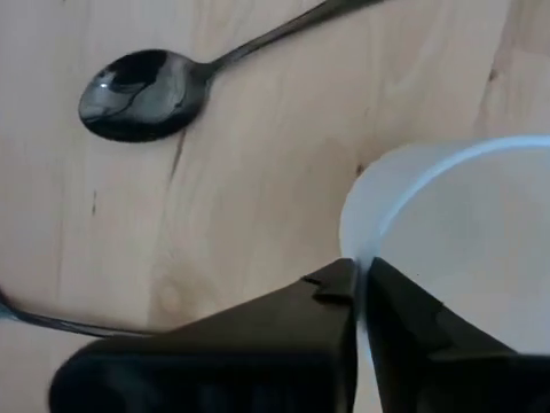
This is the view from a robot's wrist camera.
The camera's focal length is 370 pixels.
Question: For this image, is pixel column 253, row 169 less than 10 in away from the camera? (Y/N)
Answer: Y.

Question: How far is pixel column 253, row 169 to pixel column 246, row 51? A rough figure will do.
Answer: 2 in.

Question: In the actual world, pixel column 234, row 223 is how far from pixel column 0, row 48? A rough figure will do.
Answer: 5 in.

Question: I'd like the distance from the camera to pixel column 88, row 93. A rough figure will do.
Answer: 6 in.

